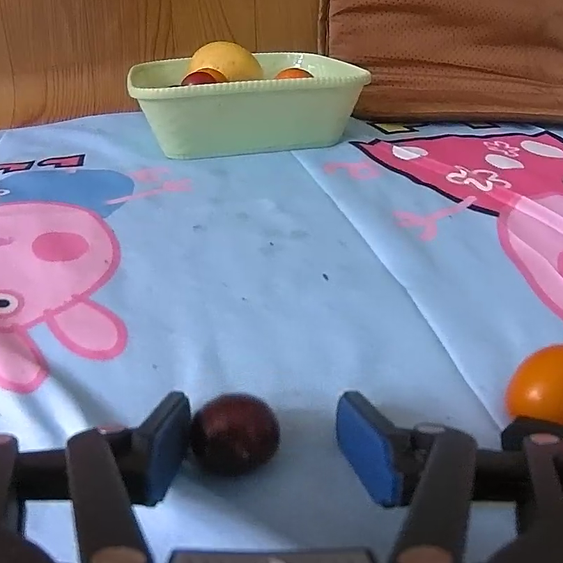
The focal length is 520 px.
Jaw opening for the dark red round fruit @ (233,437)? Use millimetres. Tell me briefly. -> The dark red round fruit @ (233,437) is roughly 25 millimetres across.
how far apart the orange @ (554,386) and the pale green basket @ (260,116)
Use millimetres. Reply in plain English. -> Straight-line distance, the orange @ (554,386) to the pale green basket @ (260,116): 258 millimetres.
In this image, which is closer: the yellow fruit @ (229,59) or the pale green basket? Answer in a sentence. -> In the comparison between the yellow fruit @ (229,59) and the pale green basket, the closer to the camera is the pale green basket.
